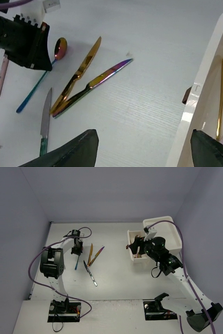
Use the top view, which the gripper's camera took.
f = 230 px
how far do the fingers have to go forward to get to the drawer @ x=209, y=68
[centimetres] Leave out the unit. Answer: 14.8
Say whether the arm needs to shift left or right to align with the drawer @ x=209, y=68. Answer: right
